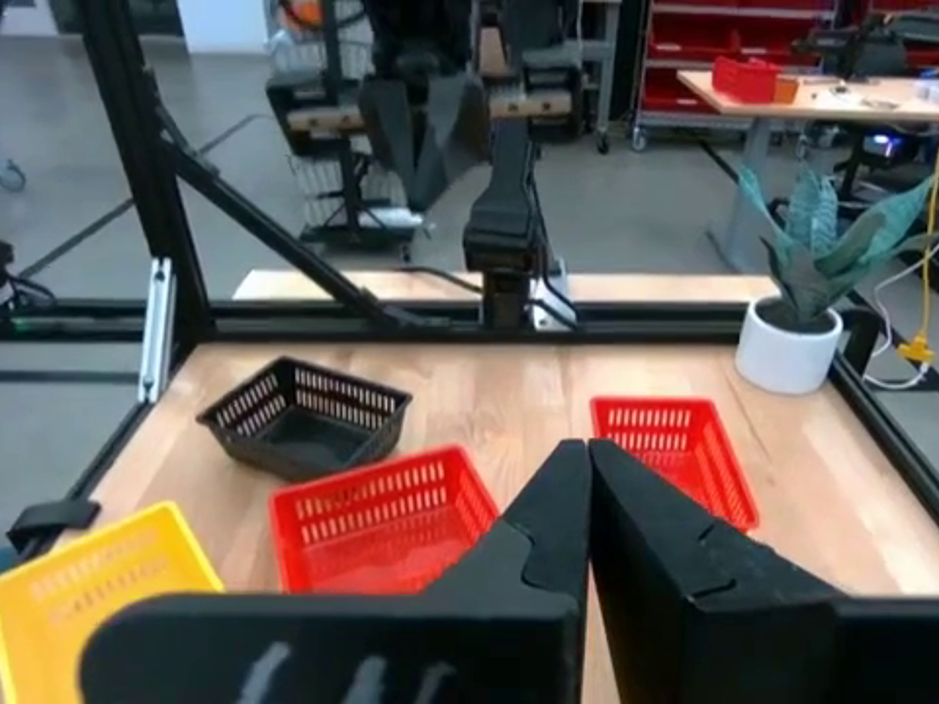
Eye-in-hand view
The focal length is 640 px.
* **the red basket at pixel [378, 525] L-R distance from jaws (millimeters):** left: 123
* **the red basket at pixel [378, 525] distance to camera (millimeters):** 504
